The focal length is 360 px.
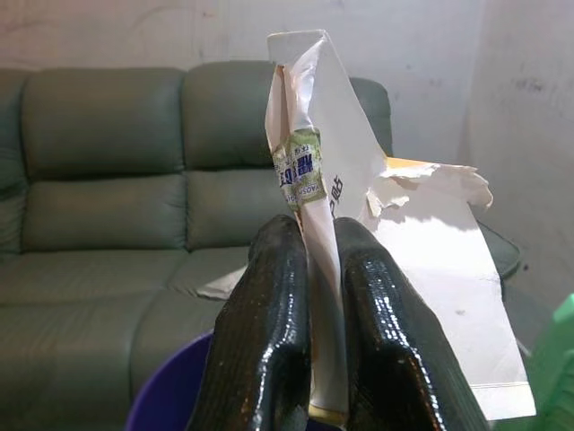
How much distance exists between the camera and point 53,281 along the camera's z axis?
2.999 ft

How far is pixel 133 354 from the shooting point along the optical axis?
75.9 cm

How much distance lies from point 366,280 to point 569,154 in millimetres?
1110

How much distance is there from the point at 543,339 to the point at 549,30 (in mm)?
853

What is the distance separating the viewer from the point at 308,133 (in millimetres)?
82

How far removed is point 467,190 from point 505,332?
0.243 feet

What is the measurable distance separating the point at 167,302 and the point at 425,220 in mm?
777

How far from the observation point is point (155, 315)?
0.807 meters

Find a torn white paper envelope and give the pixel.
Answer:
[339, 189]

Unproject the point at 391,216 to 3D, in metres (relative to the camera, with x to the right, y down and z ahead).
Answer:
(0.048, 0.002, 0.165)

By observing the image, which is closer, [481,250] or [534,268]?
[481,250]

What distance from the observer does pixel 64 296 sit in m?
0.868

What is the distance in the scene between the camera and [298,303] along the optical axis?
62 mm

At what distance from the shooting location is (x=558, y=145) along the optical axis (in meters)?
0.951

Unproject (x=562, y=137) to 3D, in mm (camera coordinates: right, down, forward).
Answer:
(714, -190, 935)

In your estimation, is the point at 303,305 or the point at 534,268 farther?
the point at 534,268

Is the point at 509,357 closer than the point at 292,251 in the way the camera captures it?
No

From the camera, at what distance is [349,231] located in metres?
0.080
